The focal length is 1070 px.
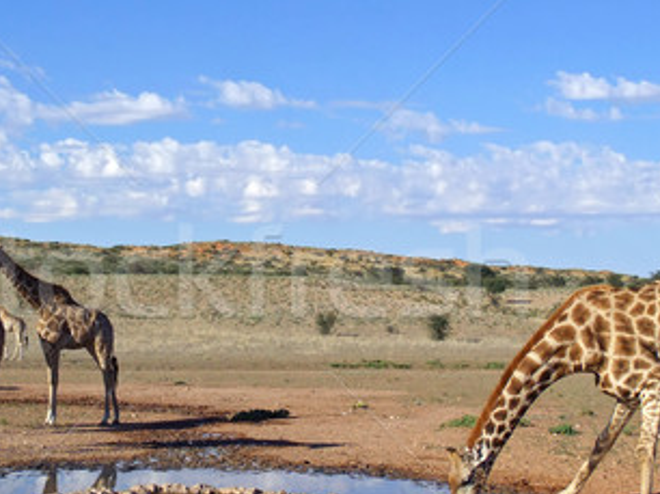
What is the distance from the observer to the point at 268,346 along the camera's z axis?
1879 inches

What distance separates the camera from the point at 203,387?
102 feet

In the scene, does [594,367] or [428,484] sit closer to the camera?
[594,367]

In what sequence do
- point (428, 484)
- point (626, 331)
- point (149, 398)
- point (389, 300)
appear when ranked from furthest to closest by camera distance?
1. point (389, 300)
2. point (149, 398)
3. point (428, 484)
4. point (626, 331)

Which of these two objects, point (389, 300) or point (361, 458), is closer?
point (361, 458)

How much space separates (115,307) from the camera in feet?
190

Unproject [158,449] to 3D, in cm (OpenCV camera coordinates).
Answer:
(-300, 356, 1854)

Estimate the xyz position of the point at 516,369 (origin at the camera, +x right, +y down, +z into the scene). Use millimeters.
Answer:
(2252, 1502, 13292)

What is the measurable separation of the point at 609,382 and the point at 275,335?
38901 mm

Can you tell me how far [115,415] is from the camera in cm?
2161

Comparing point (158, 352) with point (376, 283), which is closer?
point (158, 352)

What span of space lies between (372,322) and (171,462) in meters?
43.1

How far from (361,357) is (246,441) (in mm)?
25368

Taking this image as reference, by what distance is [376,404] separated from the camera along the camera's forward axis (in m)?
26.6

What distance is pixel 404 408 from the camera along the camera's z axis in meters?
25.8

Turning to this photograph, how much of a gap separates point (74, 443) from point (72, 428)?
2043 mm

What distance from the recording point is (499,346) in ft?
166

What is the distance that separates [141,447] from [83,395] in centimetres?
890

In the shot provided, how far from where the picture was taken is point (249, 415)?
75.3 ft

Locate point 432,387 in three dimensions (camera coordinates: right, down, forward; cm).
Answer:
(304, 421, 3246)

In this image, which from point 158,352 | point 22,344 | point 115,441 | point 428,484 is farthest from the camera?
point 158,352

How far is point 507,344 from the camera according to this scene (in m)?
51.7

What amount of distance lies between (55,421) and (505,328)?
135 feet
